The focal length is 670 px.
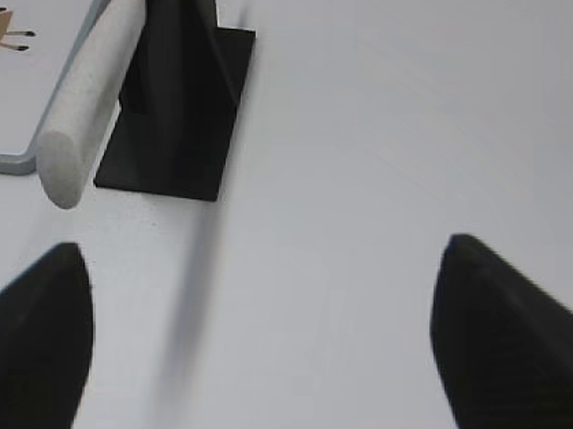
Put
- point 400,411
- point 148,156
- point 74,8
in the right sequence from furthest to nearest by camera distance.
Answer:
point 74,8 > point 148,156 > point 400,411

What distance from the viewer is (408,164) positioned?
434 millimetres

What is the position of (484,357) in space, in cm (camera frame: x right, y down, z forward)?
(2.9, 2.1, 10.3)

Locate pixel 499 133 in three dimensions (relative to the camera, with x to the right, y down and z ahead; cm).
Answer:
(14.3, -5.5, 45.1)

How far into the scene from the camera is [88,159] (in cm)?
26.5

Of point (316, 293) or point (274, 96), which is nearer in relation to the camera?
point (316, 293)

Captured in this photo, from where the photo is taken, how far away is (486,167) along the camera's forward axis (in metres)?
0.436

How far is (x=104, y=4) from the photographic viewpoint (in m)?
0.506

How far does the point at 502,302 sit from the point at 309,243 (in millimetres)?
305

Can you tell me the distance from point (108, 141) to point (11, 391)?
359 mm

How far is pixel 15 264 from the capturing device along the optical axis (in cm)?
38.5

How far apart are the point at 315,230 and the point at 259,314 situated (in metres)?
0.064

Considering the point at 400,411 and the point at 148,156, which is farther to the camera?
the point at 148,156

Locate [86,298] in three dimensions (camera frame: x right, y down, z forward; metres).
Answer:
(-0.034, 0.014, 0.117)

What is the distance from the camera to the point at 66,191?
0.859 feet

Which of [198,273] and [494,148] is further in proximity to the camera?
[494,148]

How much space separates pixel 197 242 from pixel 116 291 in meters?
0.053

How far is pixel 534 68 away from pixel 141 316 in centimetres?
32.6

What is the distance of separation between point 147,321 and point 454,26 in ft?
1.047

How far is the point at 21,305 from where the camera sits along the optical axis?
0.095 m

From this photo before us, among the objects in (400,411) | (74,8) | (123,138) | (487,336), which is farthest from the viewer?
(74,8)

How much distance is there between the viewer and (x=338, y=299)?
38.1 centimetres

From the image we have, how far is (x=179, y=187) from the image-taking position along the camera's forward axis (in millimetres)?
414
